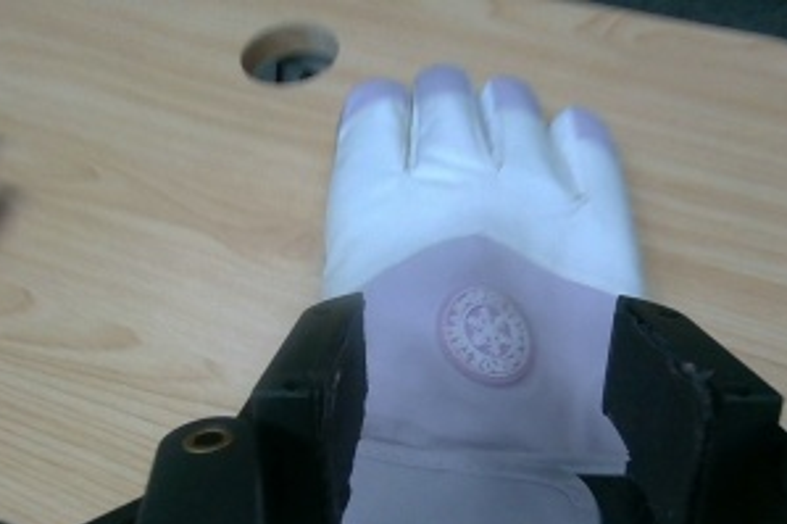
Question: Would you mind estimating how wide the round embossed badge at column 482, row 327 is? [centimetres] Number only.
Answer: 2.5

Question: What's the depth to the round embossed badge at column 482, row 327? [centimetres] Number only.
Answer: 16.0

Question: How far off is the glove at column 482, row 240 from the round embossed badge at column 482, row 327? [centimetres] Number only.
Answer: 3.0

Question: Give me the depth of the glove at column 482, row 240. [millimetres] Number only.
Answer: 175

